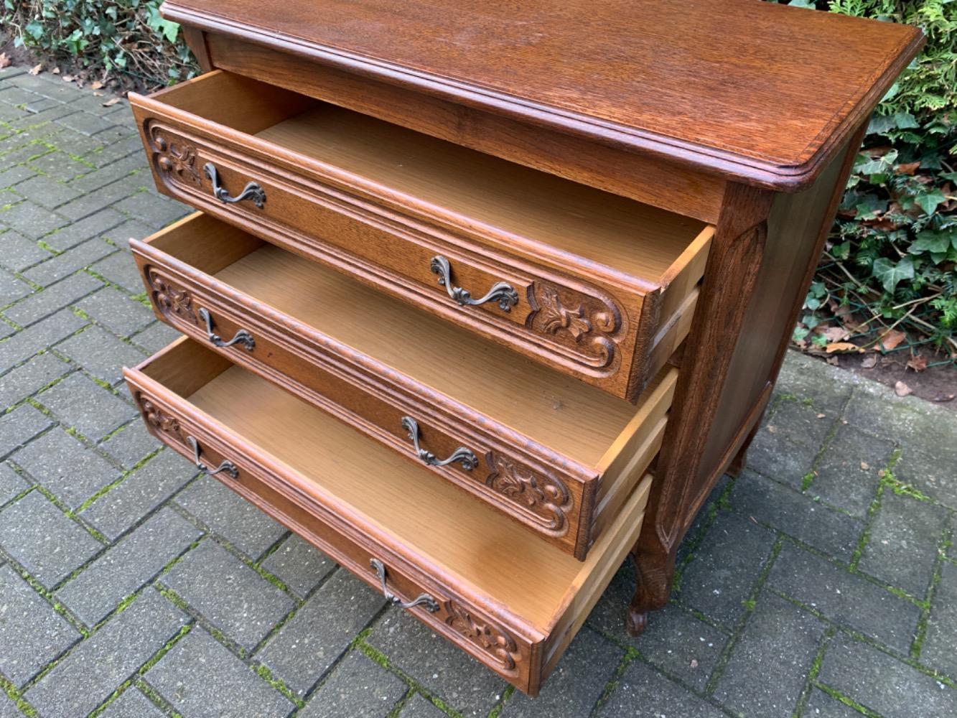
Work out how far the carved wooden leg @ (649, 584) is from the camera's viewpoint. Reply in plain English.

Seen from the camera, the carved wooden leg @ (649, 584) lies at a depth of 1292 mm.

